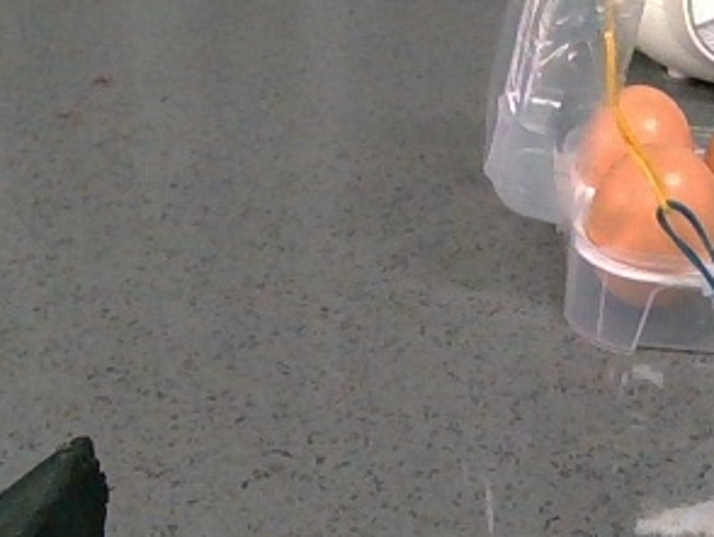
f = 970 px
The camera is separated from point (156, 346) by 32.1 cm.
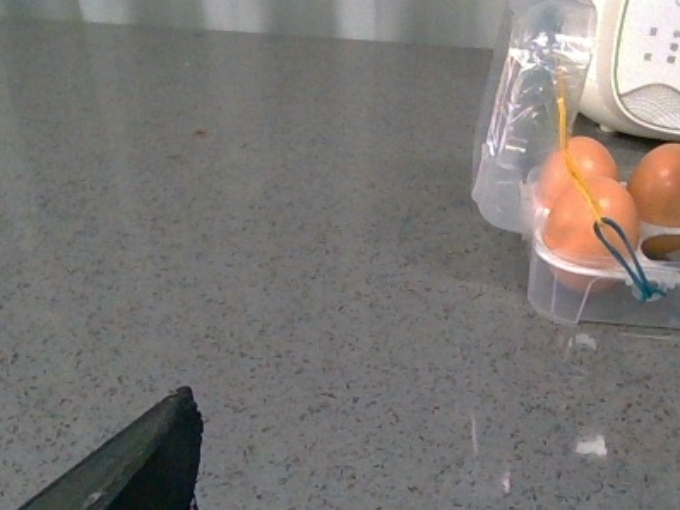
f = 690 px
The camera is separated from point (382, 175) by 46.0 cm.
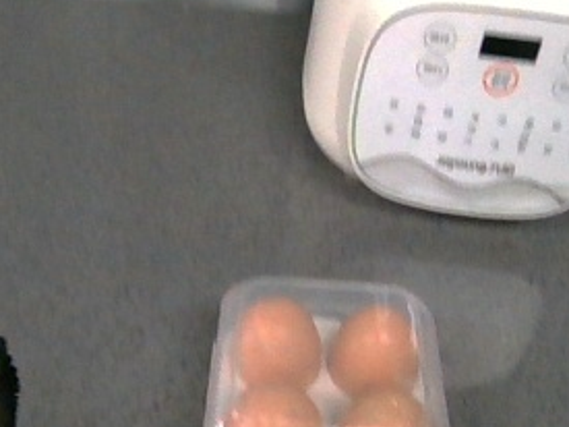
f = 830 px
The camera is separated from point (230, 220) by 52.2 cm.
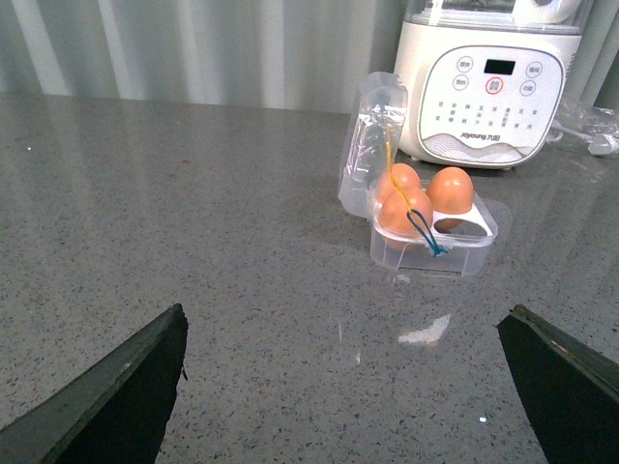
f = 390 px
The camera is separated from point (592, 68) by 67.5 cm.
